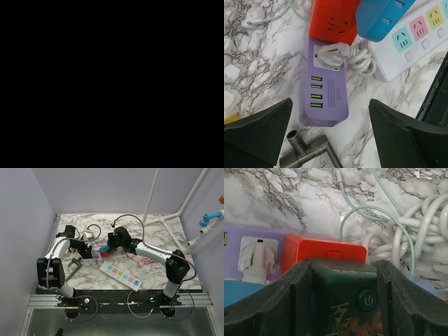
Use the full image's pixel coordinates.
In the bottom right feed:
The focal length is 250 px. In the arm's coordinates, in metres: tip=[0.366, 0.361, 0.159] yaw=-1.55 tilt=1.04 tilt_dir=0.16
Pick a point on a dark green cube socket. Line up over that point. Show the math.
Dark green cube socket: pixel (344, 315)
Where the gripper would land: (344, 266)
Gap right in the picture ~ 0.002 m
Gap up in the picture ~ -0.027 m
Picture right, in the arm's axes = (cos(yaw), sin(yaw)) = (cos(-1.55), sin(-1.55)) = (0.021, -1.000)
Picture up, in the arm's axes = (-sin(yaw), cos(yaw)) = (1.000, 0.021)
Move = gap right * picture right + gap up * picture up = 0.002 * (0.021, -1.000) + (-0.027) * (1.000, 0.021) = (-0.027, -0.003) m
New position = tip + move = (0.366, 0.361) + (-0.027, -0.003) = (0.339, 0.358) m
Length of the move = sqrt((-0.027)**2 + (-0.003)**2) = 0.027 m
Lined up already (within 0.02 m)? 0.027 >= 0.02, so no
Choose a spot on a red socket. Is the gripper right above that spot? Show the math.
Red socket: pixel (325, 250)
Where the gripper would land: (344, 266)
Gap right in the picture ~ -0.026 m
Gap up in the picture ~ 0.013 m
Picture right, in the arm's axes = (cos(yaw), sin(yaw)) = (cos(-1.55), sin(-1.55)) = (0.021, -1.000)
Picture up, in the arm's axes = (-sin(yaw), cos(yaw)) = (1.000, 0.021)
Move = gap right * picture right + gap up * picture up = -0.026 * (0.021, -1.000) + 0.013 * (1.000, 0.021) = (0.012, 0.026) m
New position = tip + move = (0.366, 0.361) + (0.012, 0.026) = (0.378, 0.387) m
Length of the move = sqrt(0.012**2 + 0.026**2) = 0.029 m
Lined up (within 0.02 m)? 0.029 >= 0.02, so no
